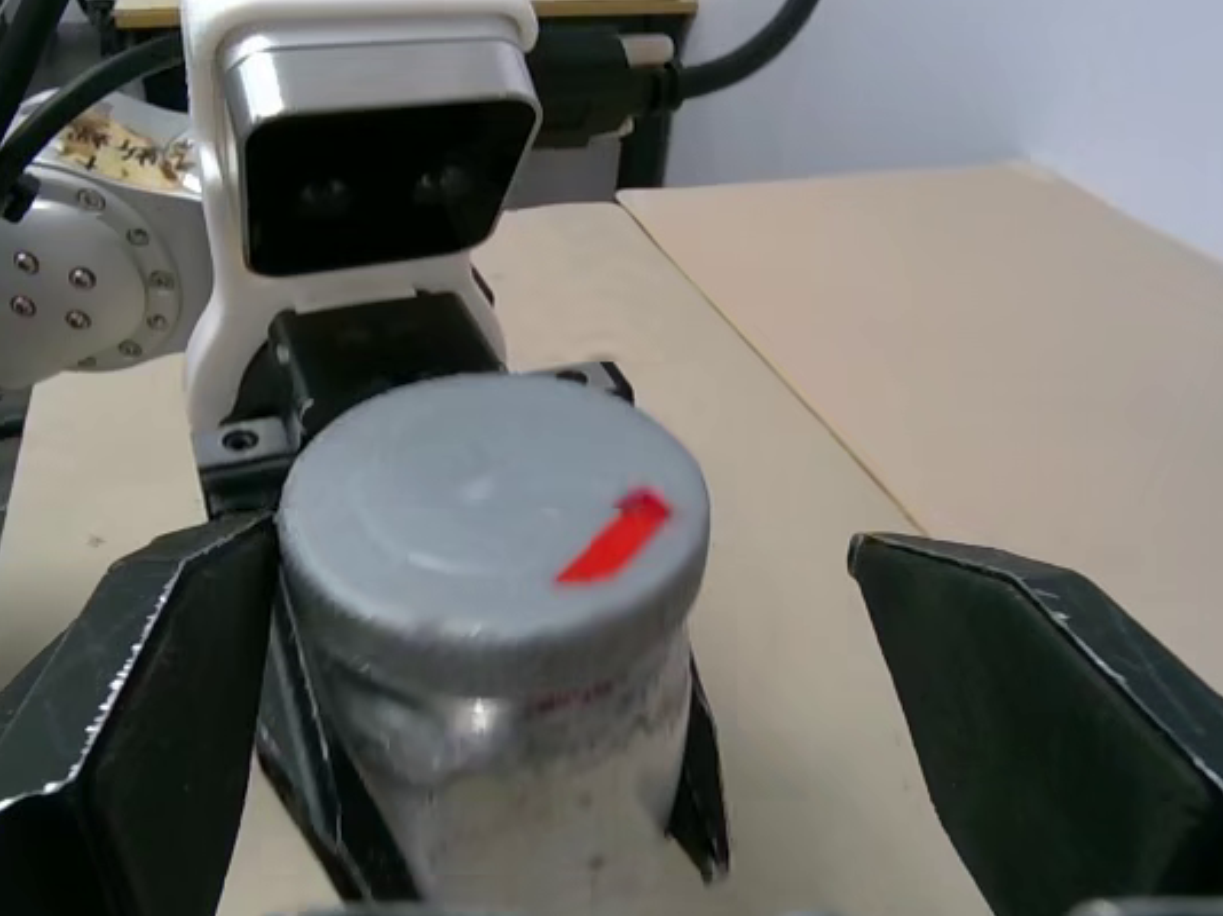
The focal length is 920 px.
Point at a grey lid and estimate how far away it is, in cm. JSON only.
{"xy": [438, 511], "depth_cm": 9.4}
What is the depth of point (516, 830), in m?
0.095
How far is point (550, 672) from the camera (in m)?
0.083
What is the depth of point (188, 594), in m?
0.072
